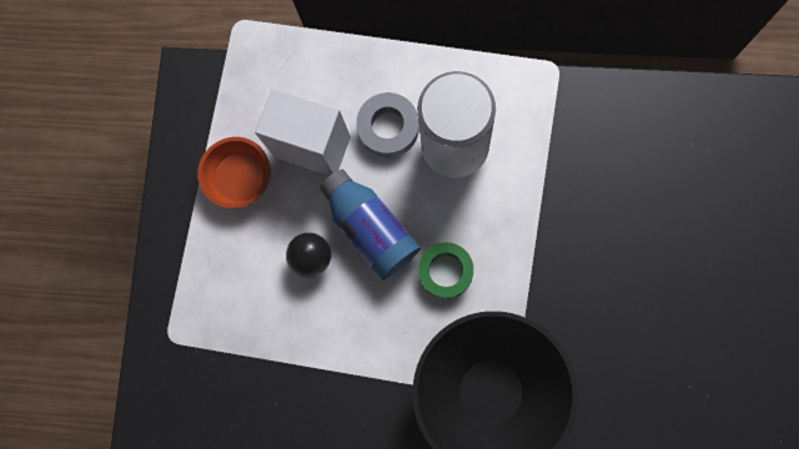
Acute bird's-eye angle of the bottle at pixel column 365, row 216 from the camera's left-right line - 51 deg
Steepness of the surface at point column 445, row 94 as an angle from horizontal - 0 deg
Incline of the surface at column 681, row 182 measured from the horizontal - 0 deg
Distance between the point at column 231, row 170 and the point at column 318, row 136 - 12.9 cm
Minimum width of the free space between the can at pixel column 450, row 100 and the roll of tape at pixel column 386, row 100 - 0.5 cm
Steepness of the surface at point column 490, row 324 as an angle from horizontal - 63 deg
